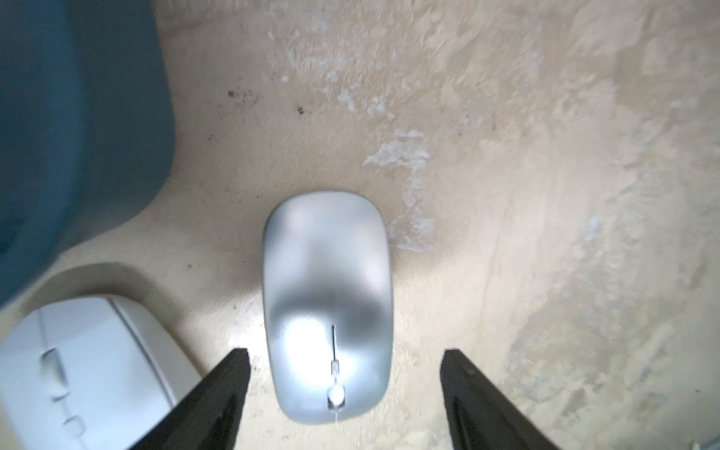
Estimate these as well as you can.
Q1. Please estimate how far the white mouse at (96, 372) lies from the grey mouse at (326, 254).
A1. I'd say 3.7in.

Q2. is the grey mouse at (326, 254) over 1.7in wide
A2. yes

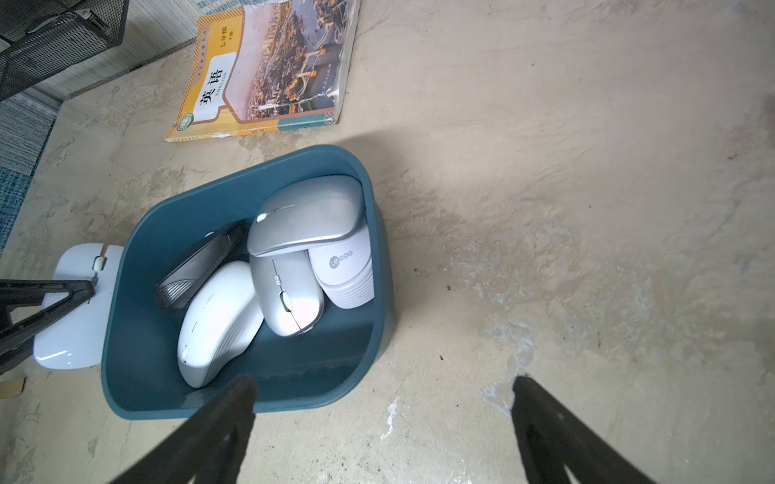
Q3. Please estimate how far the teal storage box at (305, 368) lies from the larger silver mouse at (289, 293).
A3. I'd say 2.4in.

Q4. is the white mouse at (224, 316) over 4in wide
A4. no

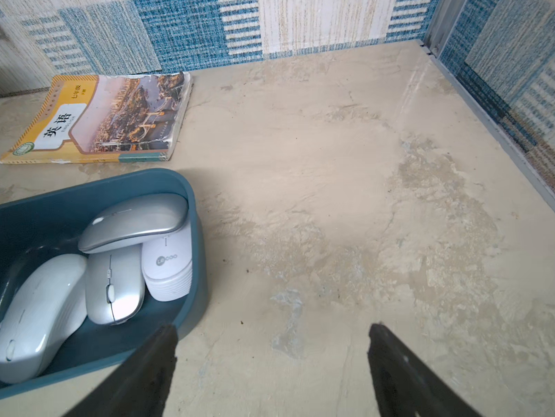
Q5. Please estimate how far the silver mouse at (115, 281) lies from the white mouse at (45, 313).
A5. I'd say 2.5in.

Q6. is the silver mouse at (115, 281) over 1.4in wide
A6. yes

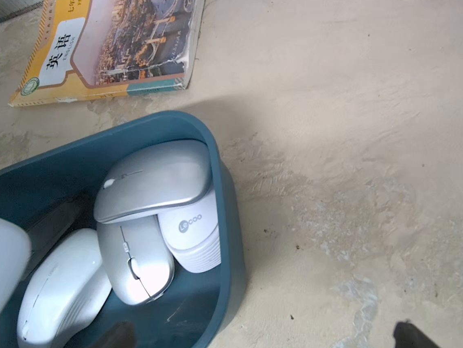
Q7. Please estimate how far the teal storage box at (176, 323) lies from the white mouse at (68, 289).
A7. I'd say 3.8in.

